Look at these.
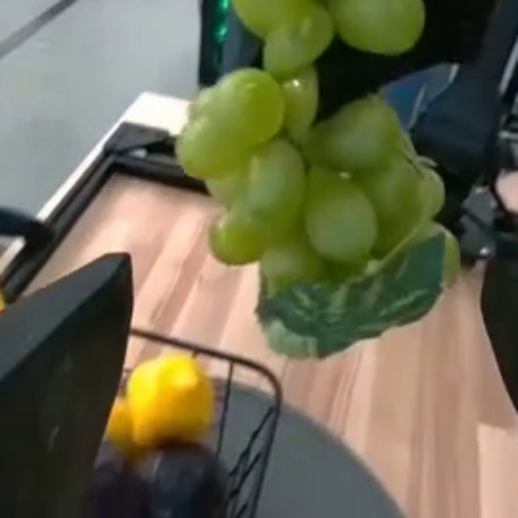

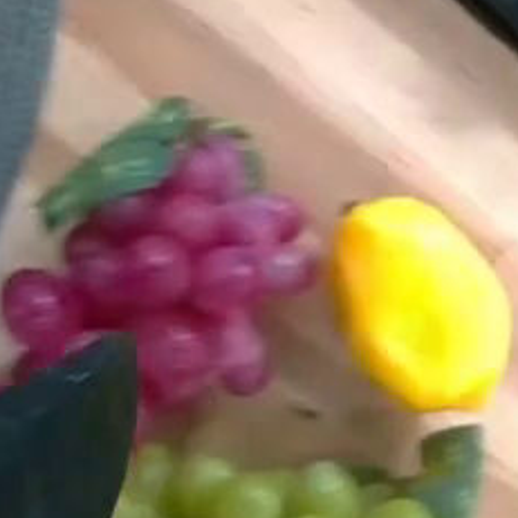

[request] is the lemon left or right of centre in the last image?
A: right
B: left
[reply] A
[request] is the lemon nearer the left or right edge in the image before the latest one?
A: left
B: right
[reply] A
